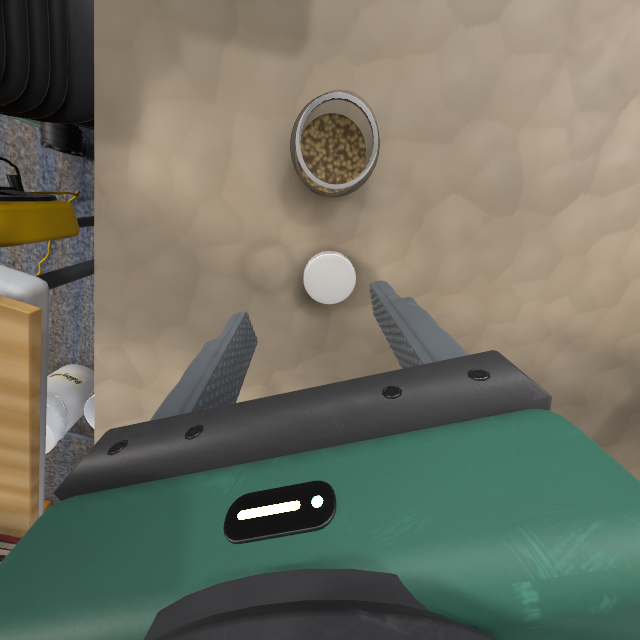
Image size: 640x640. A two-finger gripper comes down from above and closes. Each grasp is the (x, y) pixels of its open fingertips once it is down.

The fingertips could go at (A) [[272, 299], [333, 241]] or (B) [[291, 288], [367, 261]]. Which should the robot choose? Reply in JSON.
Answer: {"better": "B", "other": "slips"}

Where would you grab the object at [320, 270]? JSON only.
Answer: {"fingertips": [[293, 283], [364, 269]]}

